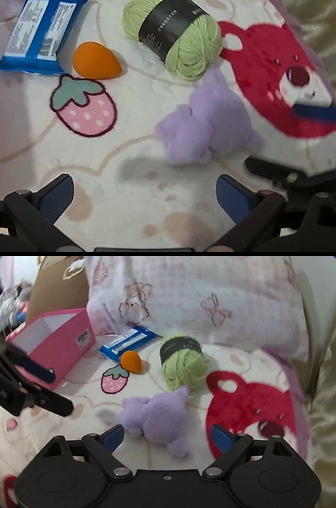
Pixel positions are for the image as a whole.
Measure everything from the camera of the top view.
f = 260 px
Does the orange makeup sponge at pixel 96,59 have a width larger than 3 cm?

Yes

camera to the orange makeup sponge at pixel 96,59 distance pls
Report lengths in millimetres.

Roughly 263 mm

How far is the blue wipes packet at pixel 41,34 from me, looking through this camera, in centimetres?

Roughly 26.9 cm

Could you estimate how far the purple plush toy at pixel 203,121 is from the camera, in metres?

Roughly 0.252 m

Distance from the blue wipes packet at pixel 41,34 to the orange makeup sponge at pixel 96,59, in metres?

Roughly 0.076 m

